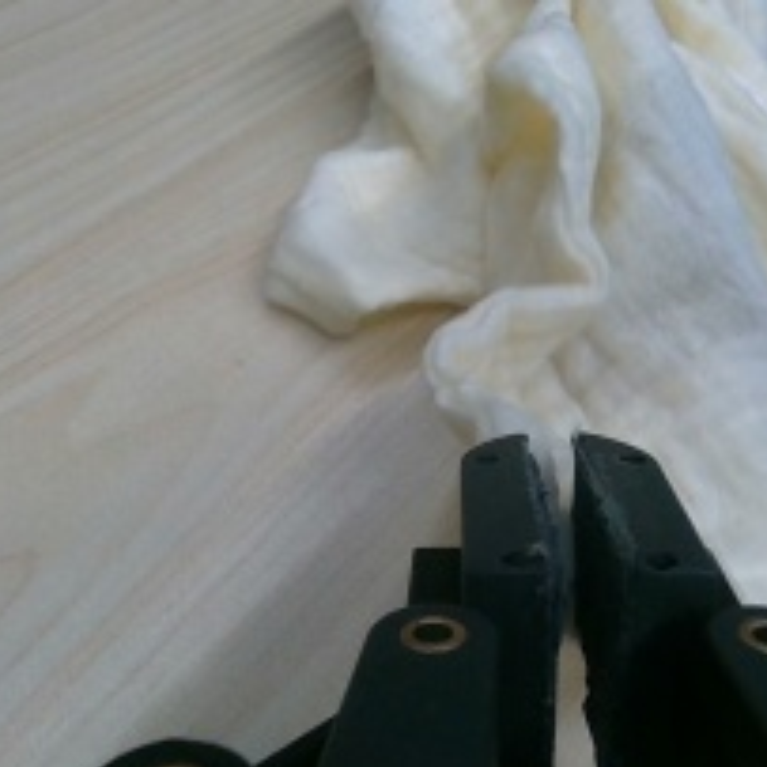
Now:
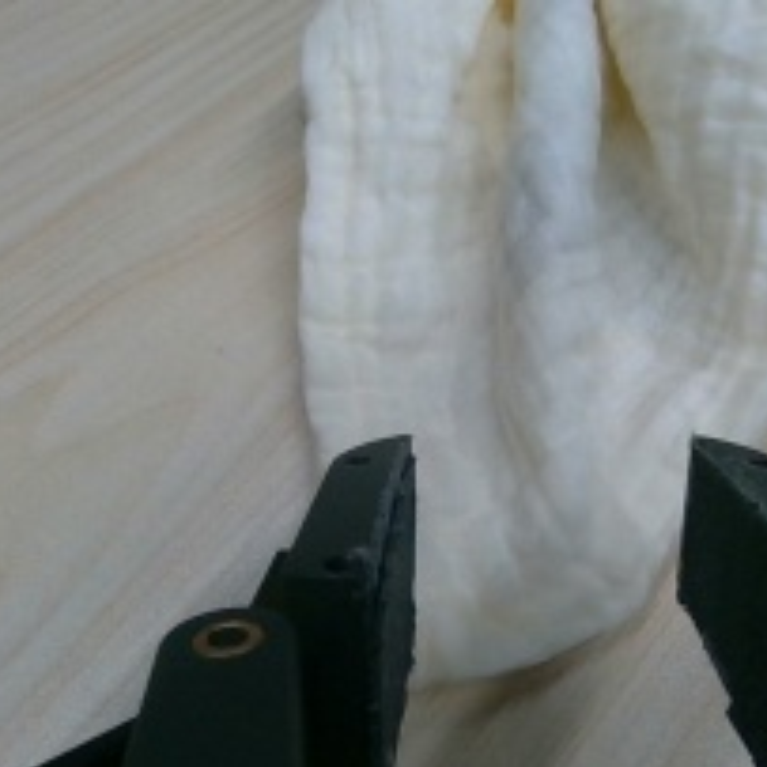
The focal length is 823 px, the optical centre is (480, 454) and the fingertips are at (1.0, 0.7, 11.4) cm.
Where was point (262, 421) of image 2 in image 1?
[277, 427]
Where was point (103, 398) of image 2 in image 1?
[132, 400]
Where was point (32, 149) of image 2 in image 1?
[64, 168]
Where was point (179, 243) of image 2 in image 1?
[202, 263]
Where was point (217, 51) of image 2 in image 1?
[238, 87]
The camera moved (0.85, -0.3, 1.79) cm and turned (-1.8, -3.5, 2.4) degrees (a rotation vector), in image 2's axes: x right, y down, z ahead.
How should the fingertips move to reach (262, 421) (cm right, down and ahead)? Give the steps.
Same point in image 1: (277, 427)
Lens distortion: small
With the camera's turn undone = (277, 427) rotated by (1.8, 3.5, -2.4) degrees = (328, 409)
Shift in x = 328 - 262 = 66 px
Pixels from centre = 328 - 480 = -152 px
Depth = (focal length × move right - pixels from centre × move ahead) / shift = (823 × 0.85 - (-152) × 1.79) / 66 = (699.55 - (-272.08)) / 66 = 971.63 / 66 = 14.7 cm
Right of the camera = (x - centre x) × depth / focal length = (262 - 480) × 14.7 / 823 = -3.9 cm
Down from the camera = (y - centre y) × depth / focal length = (421 - 454) × 14.7 / 823 = -0.6 cm
From the fingertips = (right, down, depth) - fingertips = (-3.9, -0.6, 14.7) - (1.0, 0.7, 11.4) = (-4.9, -1.3, 3.3) cm
Between the fingers? no
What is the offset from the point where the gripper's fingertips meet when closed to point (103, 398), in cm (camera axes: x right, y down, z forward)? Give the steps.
Same point in image 1: (132, 400)
Lens distortion: small
With the camera's turn undone = (132, 400) rotated by (1.8, 3.5, -2.4) degrees = (187, 389)
Shift in x = 187 - 103 = 84 px
Pixels from centre = 187 - 480 = -293 px
Depth = (focal length × move right - pixels from centre × move ahead) / shift = (823 × 0.85 - (-293) × 1.79) / 84 = (699.55 - (-524.47)) / 84 = 1224.02 / 84 = 14.6 cm
Right of the camera = (x - centre x) × depth / focal length = (103 - 480) × 14.6 / 823 = -6.7 cm
Down from the camera = (y - centre y) × depth / focal length = (398 - 454) × 14.6 / 823 = -1.0 cm
From the fingertips = (right, down, depth) - fingertips = (-6.7, -1.0, 14.6) - (1.0, 0.7, 11.4) = (-7.7, -1.7, 3.2) cm
Between the fingers? no
